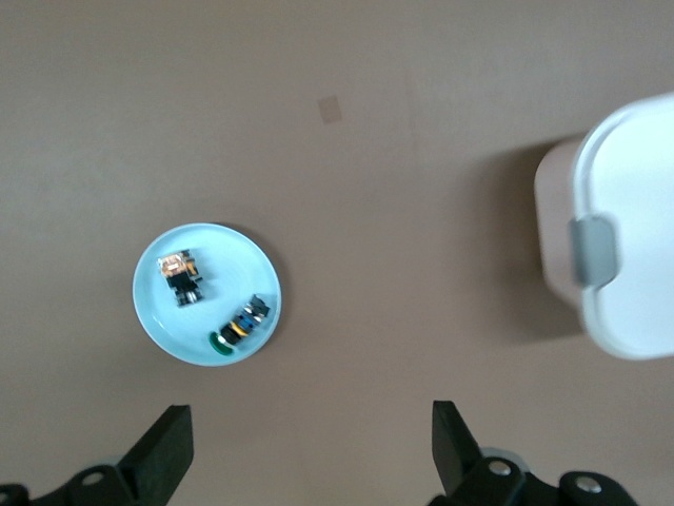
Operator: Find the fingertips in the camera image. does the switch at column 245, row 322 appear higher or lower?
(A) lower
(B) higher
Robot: (B)
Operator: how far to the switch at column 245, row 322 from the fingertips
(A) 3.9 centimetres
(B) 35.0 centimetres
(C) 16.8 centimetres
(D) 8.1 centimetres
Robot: (B)
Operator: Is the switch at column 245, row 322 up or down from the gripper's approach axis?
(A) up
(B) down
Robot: (B)
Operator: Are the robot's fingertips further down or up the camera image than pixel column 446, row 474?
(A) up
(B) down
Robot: (A)
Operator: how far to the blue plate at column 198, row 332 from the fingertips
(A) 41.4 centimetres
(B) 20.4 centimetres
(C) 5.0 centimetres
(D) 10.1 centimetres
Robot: (A)
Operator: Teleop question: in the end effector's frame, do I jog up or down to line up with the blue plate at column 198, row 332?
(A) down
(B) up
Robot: (A)
